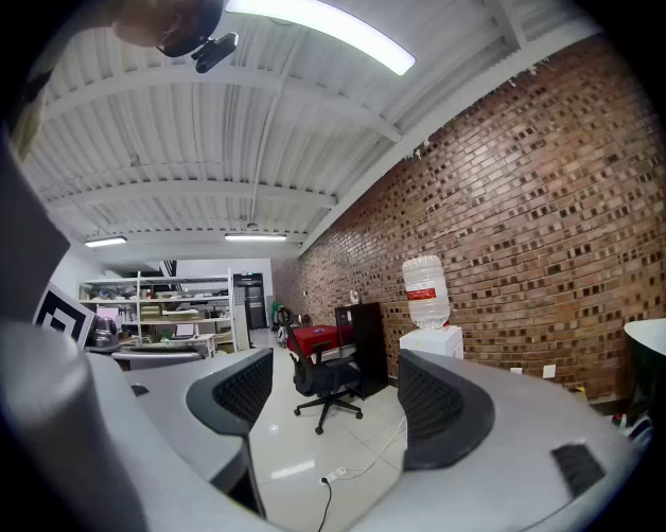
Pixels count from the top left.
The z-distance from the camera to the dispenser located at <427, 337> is seventy-seven centimetres.
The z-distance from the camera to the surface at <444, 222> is one hundred fifteen centimetres.
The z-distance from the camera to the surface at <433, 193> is one hundred twenty-two centimetres.
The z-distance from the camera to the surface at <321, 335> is one hundred eighty-one centimetres.
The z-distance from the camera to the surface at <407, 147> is one hundred thirty-eight centimetres.
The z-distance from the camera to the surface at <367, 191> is one hundred ninety-eight centimetres.
